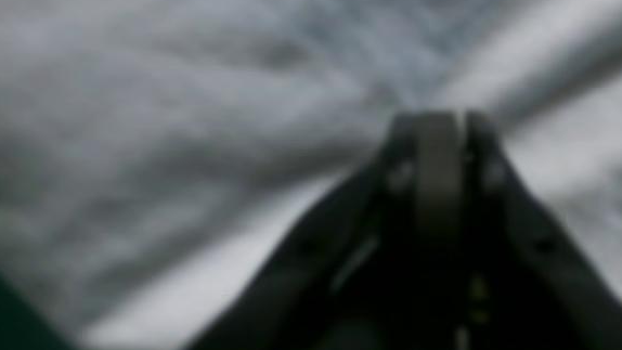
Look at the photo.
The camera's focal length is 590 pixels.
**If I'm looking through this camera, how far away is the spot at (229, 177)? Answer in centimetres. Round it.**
Looks like 12 cm.

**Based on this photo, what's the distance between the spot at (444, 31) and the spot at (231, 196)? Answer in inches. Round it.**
Estimated: 2 in.

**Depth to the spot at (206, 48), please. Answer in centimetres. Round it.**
Approximately 12 cm.

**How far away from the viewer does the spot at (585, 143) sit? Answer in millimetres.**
The depth is 120 mm.

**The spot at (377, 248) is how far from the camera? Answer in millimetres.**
90 mm.

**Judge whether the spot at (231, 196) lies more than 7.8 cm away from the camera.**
yes

